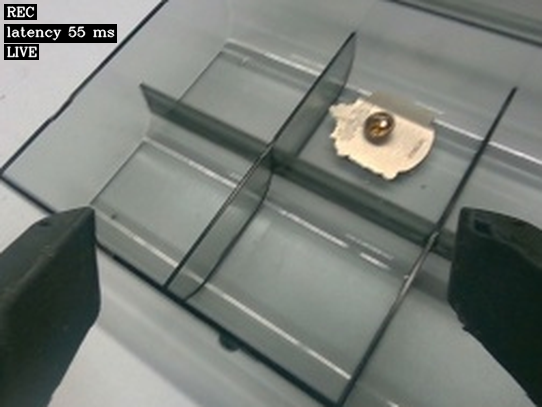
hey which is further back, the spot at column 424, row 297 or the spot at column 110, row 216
spot at column 110, row 216
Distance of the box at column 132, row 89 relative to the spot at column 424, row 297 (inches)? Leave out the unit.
5.1
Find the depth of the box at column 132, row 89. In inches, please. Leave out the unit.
6.9
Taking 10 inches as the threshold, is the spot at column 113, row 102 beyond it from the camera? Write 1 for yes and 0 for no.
0
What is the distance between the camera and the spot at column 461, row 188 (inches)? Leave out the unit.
6.5
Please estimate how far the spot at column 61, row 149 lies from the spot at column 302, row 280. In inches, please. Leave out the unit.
3.7
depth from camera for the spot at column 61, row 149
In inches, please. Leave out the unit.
6.2
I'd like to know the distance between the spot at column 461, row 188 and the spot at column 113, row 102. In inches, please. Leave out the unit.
5.0
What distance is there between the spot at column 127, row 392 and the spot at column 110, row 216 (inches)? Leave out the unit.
2.6
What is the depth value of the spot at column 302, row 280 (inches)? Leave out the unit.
6.4
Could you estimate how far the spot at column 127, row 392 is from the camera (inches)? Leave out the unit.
5.9
